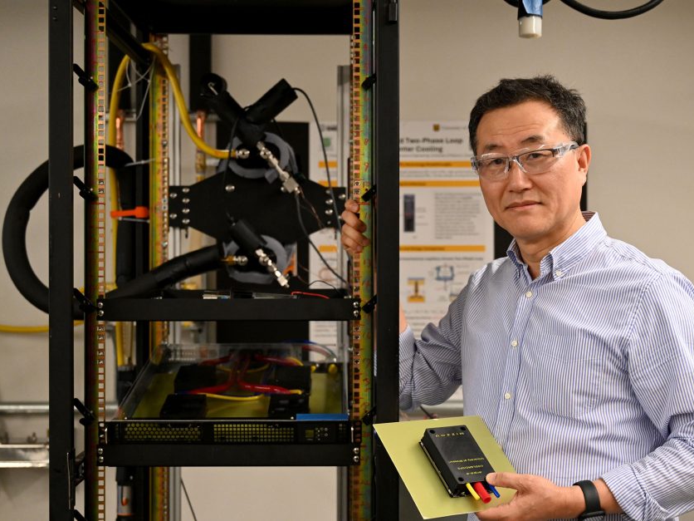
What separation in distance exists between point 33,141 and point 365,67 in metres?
1.86

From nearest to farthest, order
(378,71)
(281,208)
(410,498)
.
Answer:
(378,71) → (281,208) → (410,498)

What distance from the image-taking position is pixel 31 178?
5.58 ft

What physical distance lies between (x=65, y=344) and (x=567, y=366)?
896mm

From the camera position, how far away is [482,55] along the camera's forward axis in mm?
2532

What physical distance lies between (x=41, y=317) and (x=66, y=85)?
1.73 metres

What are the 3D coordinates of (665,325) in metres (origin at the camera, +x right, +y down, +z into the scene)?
(0.54, 0.11, 1.04)

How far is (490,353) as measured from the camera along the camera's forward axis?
49.1 inches

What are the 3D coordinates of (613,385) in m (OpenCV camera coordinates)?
(0.47, 0.22, 1.08)

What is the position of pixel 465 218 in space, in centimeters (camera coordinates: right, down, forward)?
(50, -18, 256)

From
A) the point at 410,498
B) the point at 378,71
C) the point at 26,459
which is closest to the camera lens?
the point at 378,71

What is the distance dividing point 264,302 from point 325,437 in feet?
0.92

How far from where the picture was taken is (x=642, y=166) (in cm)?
256

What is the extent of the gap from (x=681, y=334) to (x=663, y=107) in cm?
187

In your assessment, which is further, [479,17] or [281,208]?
[479,17]

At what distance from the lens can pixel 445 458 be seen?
970mm

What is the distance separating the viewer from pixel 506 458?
1035 millimetres

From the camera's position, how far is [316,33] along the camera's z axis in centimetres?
150

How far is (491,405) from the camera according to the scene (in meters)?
1.23

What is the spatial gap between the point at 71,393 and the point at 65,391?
0.01 meters

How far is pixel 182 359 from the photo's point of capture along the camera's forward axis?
1.54 m

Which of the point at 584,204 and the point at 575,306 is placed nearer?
the point at 575,306

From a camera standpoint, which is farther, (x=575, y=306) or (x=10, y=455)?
(x=10, y=455)
